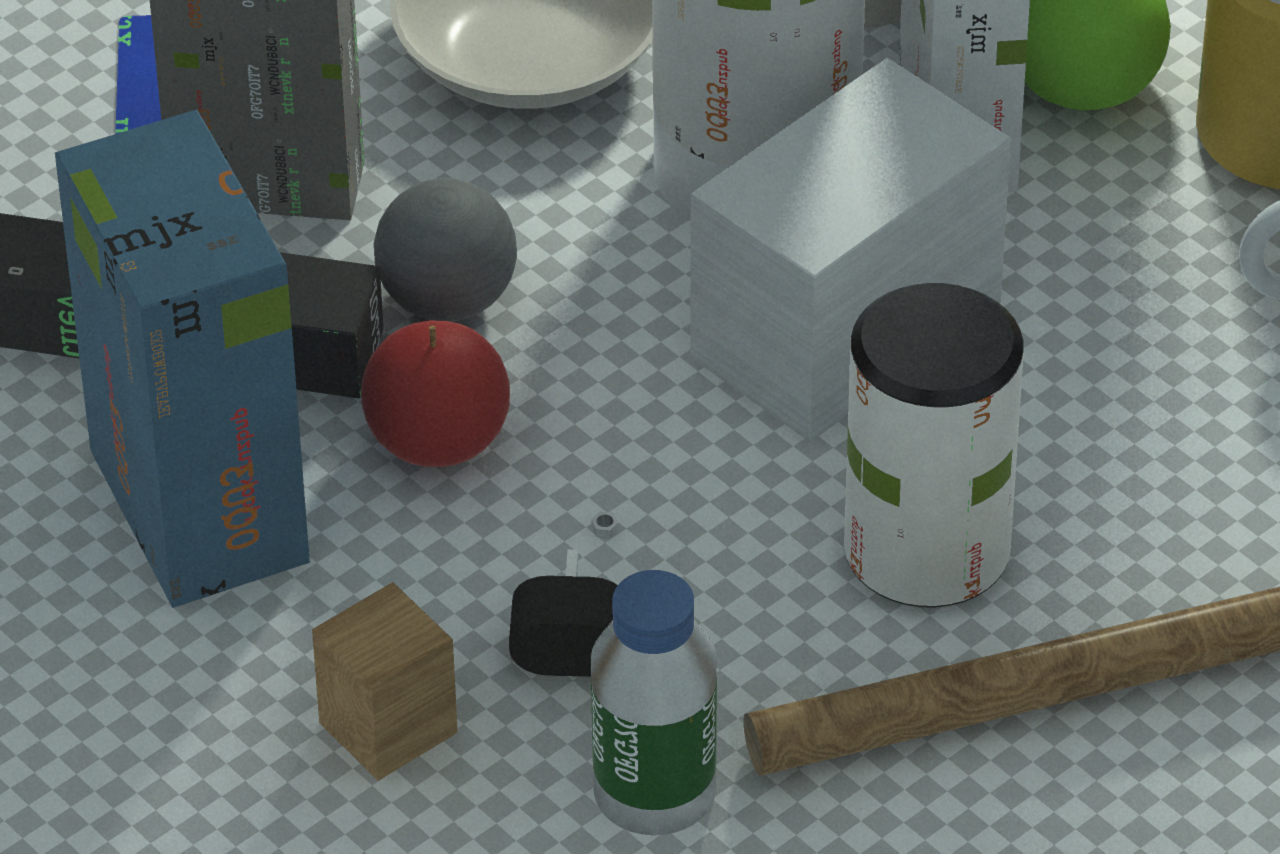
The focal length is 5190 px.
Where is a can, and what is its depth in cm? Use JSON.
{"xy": [932, 443], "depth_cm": 197.1}
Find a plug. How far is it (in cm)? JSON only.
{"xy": [559, 621], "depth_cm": 199.6}
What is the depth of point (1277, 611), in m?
2.008
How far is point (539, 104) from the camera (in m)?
2.216
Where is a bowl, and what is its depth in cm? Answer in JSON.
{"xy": [524, 46], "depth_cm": 226.7}
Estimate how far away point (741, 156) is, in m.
2.156
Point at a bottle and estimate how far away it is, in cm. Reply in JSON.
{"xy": [654, 708], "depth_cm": 191.1}
